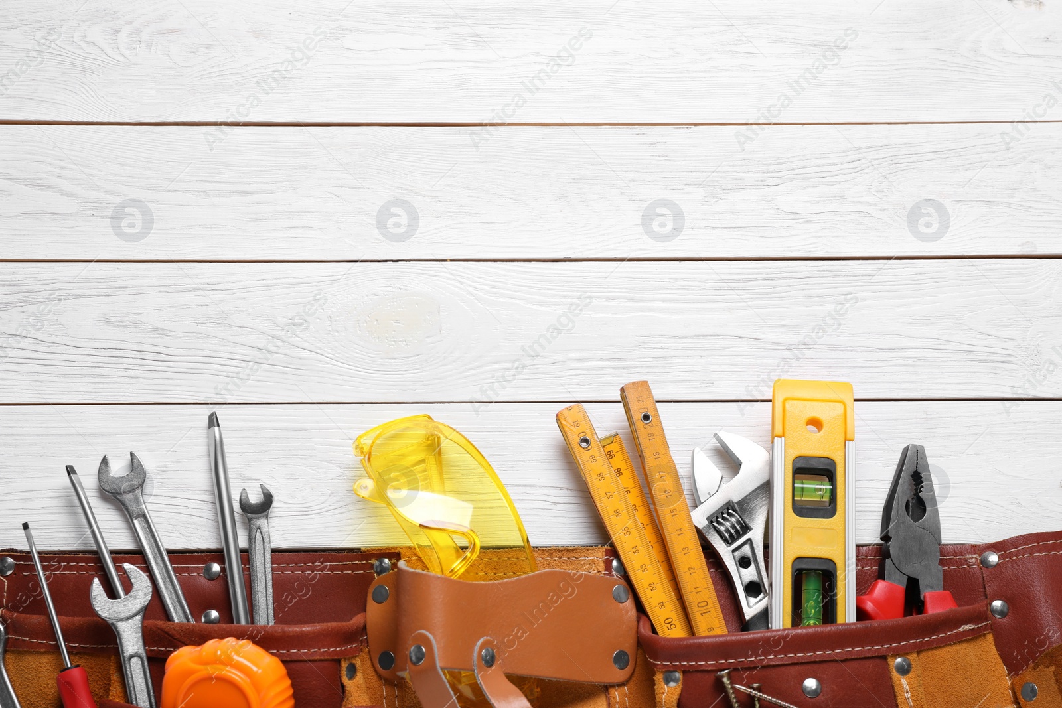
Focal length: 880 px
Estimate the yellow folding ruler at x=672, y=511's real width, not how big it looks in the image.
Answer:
1.7 cm
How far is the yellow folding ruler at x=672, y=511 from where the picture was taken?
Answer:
46.9 cm
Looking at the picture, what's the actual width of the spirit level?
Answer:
4.3 cm
